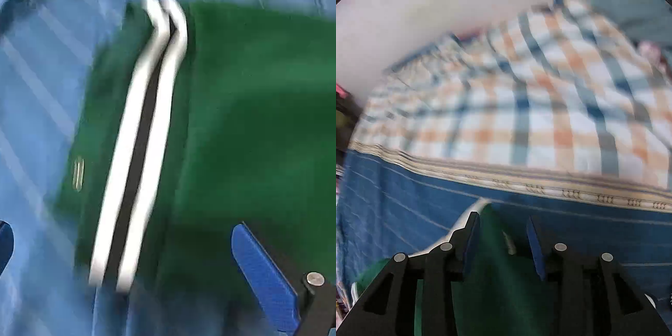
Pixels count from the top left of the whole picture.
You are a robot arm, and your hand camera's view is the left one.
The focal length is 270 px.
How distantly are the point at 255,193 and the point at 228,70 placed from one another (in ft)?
0.36

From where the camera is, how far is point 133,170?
204mm

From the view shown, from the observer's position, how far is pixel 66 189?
21.4cm

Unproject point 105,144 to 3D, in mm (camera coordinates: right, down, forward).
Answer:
(-50, -18, 209)

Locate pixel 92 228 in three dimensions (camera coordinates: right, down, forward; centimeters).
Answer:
(-5.7, 4.7, 19.7)

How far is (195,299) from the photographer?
0.20 m

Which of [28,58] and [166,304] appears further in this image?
[28,58]

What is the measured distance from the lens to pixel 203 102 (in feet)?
0.71

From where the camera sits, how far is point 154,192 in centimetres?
20.0

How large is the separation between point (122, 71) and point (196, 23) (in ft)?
0.30

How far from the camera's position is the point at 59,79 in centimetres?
25.5

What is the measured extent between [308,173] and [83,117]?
0.20 m

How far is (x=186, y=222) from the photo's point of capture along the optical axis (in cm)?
20.0

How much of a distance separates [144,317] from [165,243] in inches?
2.59

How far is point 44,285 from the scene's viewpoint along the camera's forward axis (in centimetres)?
20.1

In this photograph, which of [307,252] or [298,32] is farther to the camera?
[298,32]
